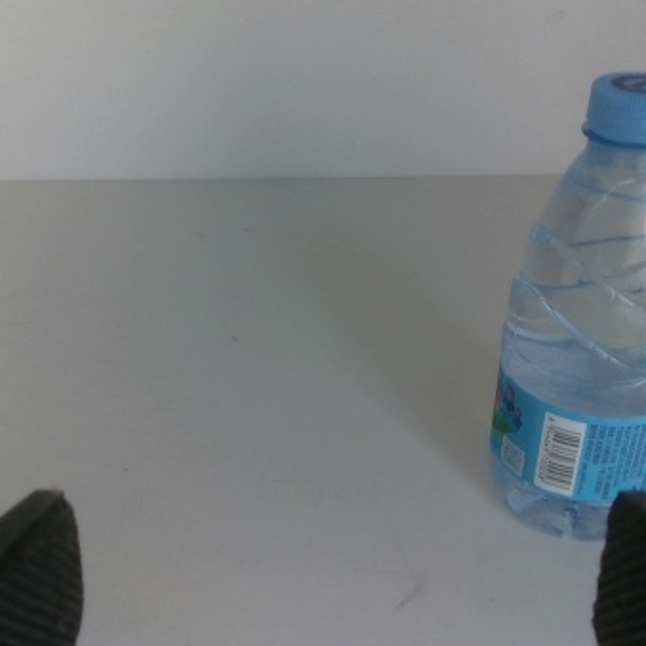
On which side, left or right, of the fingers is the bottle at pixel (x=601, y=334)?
Confirmed: right.

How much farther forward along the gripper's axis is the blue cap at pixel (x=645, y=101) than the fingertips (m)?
0.151 m or so.

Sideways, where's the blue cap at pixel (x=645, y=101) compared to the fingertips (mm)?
Best guess: 91 mm to the right.

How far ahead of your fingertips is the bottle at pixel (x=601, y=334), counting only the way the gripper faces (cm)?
Around 15.5 cm forward.

